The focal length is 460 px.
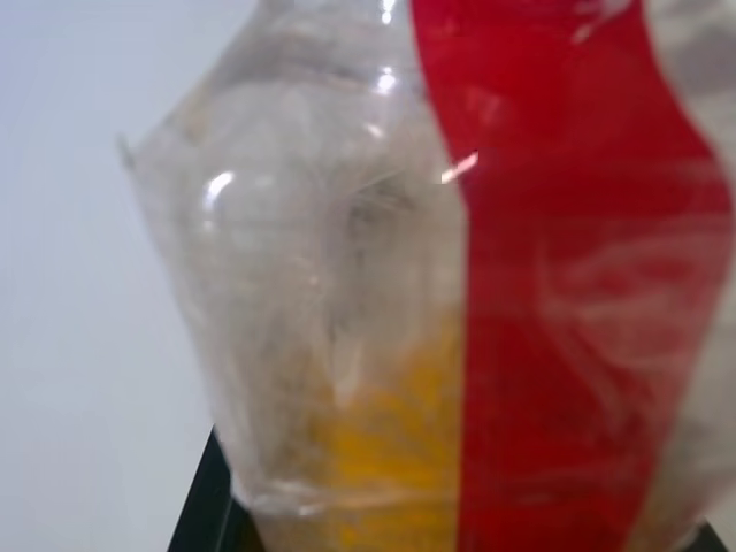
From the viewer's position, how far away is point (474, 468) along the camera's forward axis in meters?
0.08

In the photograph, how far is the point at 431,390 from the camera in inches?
4.43

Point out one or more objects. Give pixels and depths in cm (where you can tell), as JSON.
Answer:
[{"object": "bottle", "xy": [312, 253]}, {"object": "drink", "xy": [380, 459], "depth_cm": 7.9}]

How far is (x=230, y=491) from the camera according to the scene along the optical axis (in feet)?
0.21

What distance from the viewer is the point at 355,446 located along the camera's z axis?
82 millimetres

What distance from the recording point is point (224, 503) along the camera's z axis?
0.06m
